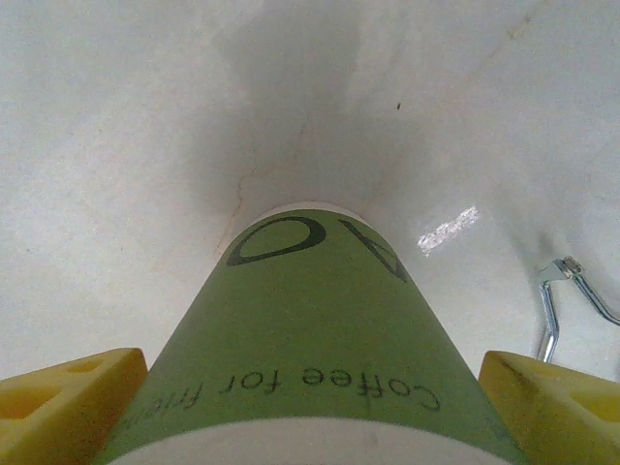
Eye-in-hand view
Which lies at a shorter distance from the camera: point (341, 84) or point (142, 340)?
point (341, 84)

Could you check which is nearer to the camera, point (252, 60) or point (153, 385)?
point (153, 385)

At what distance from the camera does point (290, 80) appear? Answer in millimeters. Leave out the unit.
114

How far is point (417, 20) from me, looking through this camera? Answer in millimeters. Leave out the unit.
107

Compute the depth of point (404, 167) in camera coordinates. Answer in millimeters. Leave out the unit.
126

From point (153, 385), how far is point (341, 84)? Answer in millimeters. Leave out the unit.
94

